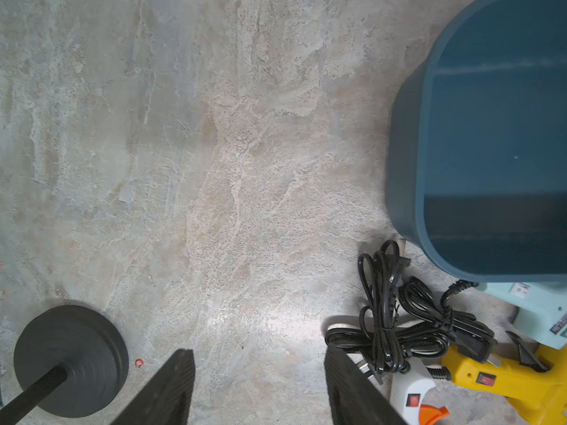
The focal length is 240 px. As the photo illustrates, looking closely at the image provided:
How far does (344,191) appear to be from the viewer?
0.22 metres

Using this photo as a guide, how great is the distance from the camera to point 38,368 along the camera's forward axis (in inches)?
7.95

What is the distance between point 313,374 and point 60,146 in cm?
31.8

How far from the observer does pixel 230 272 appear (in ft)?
0.73

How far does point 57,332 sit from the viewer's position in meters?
0.20

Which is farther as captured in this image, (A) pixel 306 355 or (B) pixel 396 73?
(A) pixel 306 355

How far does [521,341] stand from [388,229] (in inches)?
6.03

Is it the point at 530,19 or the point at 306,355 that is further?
the point at 306,355

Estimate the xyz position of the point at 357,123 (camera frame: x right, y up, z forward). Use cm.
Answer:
(6.2, 7.1, 21.7)

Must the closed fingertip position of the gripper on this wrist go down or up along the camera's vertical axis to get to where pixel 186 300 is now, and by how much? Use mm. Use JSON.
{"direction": "down", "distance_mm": 27}

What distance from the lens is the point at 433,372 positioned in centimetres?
23.9

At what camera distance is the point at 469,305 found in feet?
0.80

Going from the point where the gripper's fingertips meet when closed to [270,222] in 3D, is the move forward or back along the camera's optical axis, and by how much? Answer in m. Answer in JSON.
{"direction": "forward", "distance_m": 0.128}

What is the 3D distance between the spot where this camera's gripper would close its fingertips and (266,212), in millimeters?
139

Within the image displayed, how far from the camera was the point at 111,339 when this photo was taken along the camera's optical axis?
0.21m

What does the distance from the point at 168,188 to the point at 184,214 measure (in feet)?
0.09

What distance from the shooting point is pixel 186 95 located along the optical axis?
20.4cm

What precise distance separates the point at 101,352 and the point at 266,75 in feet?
0.93

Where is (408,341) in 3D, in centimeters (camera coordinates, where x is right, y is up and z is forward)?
(11.3, -11.1, 22.6)

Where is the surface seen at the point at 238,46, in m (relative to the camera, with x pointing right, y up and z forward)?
(-0.039, 0.130, 0.203)

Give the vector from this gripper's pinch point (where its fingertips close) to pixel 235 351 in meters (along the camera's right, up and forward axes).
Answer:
(-0.041, -0.078, 0.140)

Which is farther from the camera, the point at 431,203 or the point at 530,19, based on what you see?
the point at 431,203

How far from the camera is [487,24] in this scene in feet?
0.57

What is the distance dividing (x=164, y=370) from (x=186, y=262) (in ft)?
0.51

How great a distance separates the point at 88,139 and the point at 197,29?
131 millimetres
